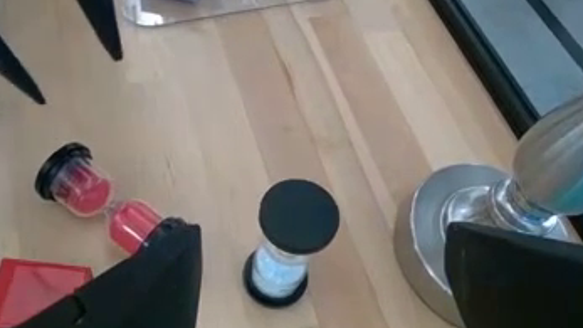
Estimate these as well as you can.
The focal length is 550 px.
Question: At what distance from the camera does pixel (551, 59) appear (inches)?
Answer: 76.1 in.

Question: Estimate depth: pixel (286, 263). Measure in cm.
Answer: 33.7 cm.

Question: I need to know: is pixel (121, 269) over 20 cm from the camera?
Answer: No.

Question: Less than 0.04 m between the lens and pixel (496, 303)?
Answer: No.

